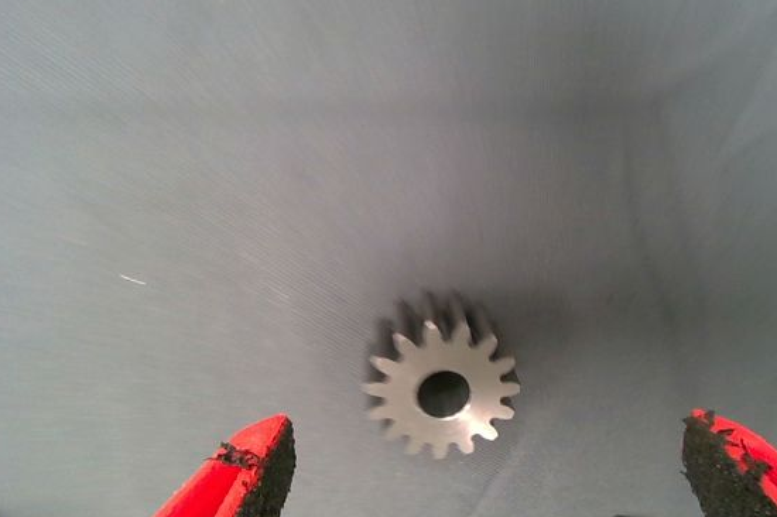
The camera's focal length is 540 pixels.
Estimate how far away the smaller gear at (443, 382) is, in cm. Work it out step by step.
Physical size ≈ 4.0 cm
Edges: (407, 437), (487, 318)
Size in the image = sqrt((487 - 407)^2 + (437 - 318)^2) = 143 px
Depth = focal length * physical size / size in the image = 540 * 4.0 / 143 = 15.1 cm
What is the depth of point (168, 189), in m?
0.143
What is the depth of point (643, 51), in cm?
14.5
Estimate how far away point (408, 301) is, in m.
0.162
